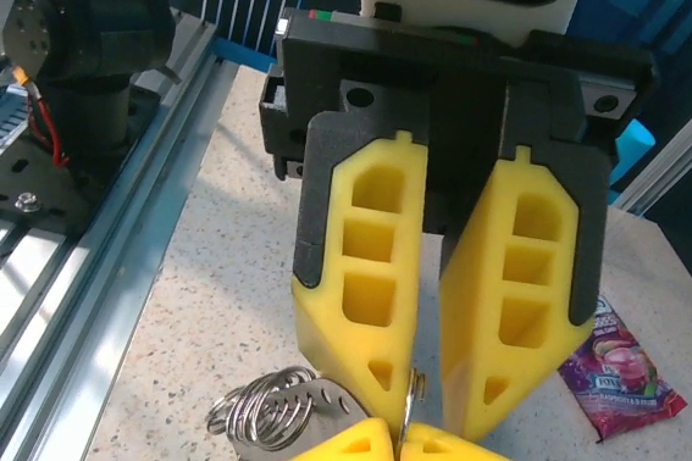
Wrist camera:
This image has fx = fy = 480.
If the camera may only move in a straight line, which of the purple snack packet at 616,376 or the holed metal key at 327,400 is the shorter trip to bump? The holed metal key
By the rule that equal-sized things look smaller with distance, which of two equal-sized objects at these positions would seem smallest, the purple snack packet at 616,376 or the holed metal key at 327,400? The purple snack packet
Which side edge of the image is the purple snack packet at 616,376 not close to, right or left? Left
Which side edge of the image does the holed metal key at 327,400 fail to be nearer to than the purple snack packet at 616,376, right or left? Right
